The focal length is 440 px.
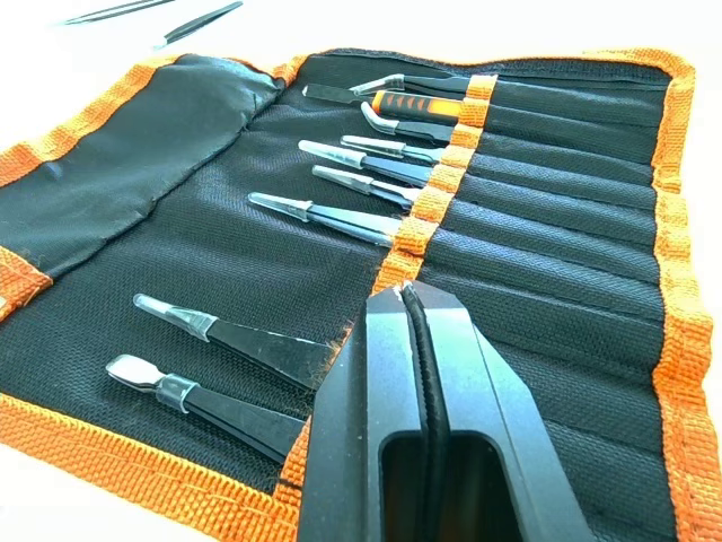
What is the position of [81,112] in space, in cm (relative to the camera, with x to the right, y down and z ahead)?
(-12.2, -7.0, 19.5)

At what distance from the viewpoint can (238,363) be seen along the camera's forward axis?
0.381ft

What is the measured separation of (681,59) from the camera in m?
0.19

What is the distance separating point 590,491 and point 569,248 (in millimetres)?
69

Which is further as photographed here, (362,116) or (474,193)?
(362,116)

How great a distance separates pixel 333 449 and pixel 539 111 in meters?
0.17

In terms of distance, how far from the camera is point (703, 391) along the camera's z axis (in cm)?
10.3

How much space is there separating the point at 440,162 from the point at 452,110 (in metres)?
0.03

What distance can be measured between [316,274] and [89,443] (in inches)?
2.74

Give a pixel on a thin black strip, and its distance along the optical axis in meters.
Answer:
(417,340), 0.072 meters

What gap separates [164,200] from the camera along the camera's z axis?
160 mm

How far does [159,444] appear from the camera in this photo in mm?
102

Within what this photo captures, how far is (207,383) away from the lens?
11.2 cm

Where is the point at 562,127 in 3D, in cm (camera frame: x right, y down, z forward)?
(7.6, -5.5, 16.9)

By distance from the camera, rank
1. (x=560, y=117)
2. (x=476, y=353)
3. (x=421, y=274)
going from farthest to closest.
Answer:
(x=560, y=117) > (x=421, y=274) > (x=476, y=353)

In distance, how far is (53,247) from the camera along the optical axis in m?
0.14

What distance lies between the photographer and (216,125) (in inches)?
7.41

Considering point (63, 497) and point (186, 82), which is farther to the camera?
point (186, 82)
